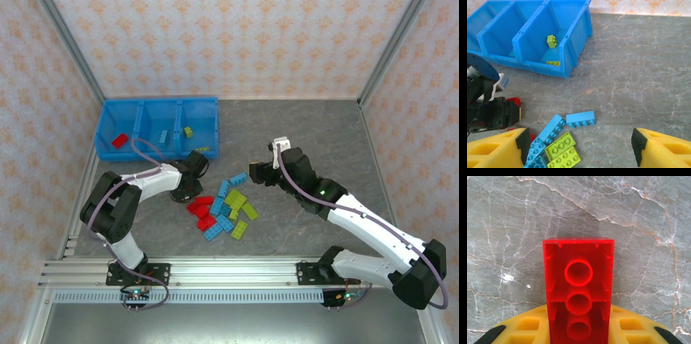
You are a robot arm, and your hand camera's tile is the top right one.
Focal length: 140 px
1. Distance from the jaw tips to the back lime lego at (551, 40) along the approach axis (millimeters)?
405 millimeters
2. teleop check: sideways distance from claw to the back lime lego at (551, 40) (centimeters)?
left by 9.6 centimeters
